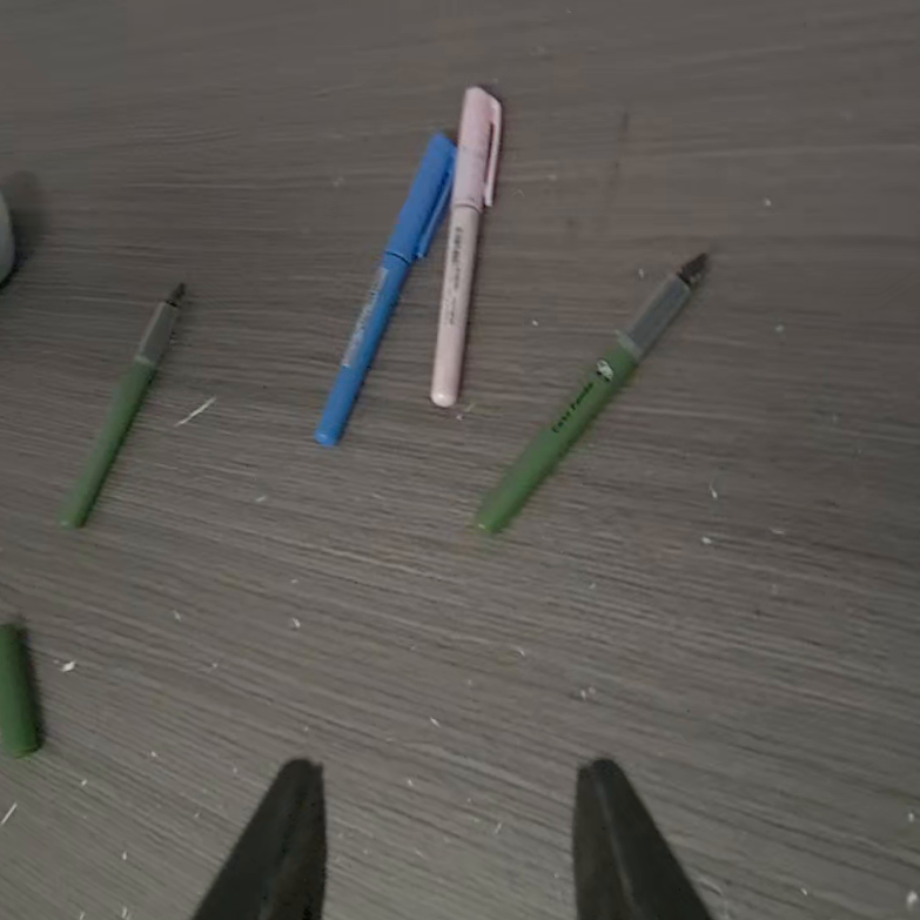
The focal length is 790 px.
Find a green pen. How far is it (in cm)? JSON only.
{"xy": [639, 334], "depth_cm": 28.7}
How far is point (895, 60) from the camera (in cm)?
28.8
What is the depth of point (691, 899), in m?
0.07
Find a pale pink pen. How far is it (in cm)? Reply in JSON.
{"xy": [483, 114], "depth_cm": 35.6}
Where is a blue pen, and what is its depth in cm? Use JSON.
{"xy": [428, 193], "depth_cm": 35.2}
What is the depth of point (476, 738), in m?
0.26
